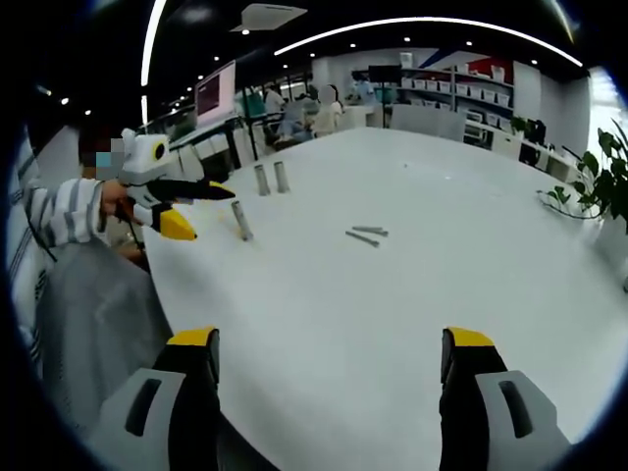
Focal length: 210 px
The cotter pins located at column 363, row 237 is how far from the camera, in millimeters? 281 millimeters.
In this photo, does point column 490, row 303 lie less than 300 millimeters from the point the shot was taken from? yep
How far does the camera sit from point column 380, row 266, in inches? Depth: 9.4 inches.
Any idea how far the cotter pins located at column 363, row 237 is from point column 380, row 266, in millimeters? I'd say 55 millimeters.
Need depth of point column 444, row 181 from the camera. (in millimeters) I'd say 417 millimeters.
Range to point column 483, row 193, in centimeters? Maybe 36.2 centimeters.
